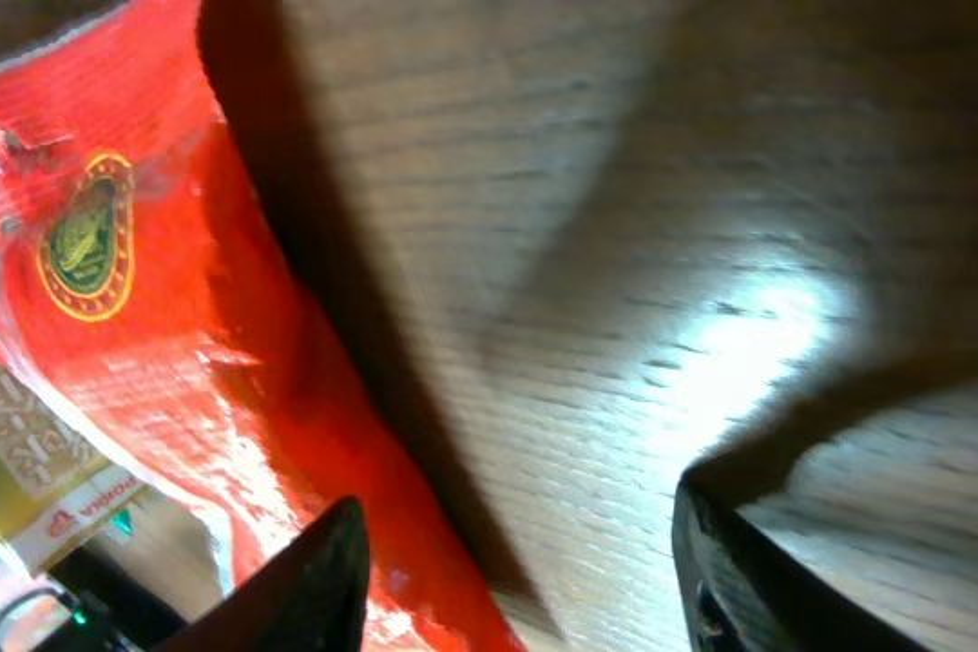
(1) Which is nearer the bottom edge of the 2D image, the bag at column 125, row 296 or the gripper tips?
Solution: The gripper tips are closer to the bottom edge than the bag at column 125, row 296.
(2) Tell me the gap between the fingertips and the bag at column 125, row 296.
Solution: The fingertips are 2.9 in from the bag at column 125, row 296.
